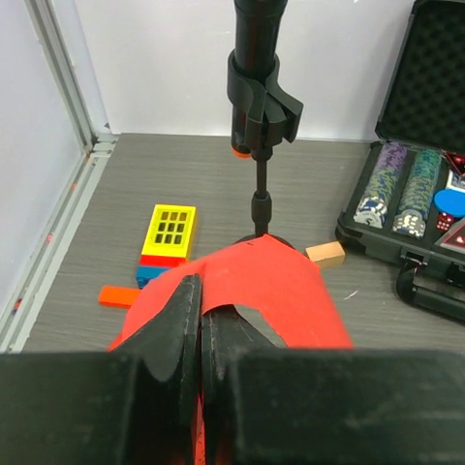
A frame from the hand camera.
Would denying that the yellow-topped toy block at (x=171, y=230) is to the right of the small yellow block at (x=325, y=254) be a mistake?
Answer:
no
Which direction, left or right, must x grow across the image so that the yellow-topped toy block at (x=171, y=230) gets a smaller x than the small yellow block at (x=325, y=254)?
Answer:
right
